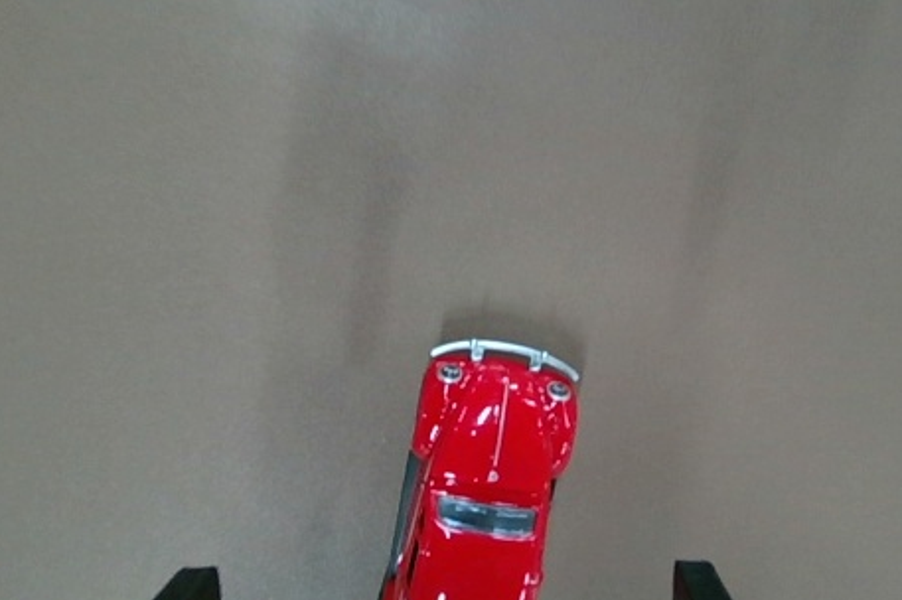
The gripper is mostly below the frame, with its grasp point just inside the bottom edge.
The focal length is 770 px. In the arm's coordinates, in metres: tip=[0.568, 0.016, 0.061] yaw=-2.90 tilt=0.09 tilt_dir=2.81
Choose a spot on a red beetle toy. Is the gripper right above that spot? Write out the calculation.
Red beetle toy: at (472, 555)
Going straight down, the gripper lands at: (450, 517)
Error right in the picture ≈ 0.006 m
Error up in the picture ≈ -0.011 m
Picture right, in the arm's axes = (cos(yaw), sin(yaw)) = (cos(-2.90), sin(-2.90)) = (-0.971, -0.239)
Picture up, in the arm's axes = (-sin(yaw), cos(yaw)) = (0.239, -0.971)
Move = error right × picture right + error up × picture up = 0.006 × (-0.971, -0.239) + (-0.011) × (0.239, -0.971) = (-0.008, 0.009) m
Goal = tip + move = (0.568, 0.016) + (-0.008, 0.009) = (0.560, 0.025) m
Distance to move = √((-0.008)² + 0.009²) = 0.012 m
Lined up (within 0.02 m)? 0.012 < 0.02, so yes
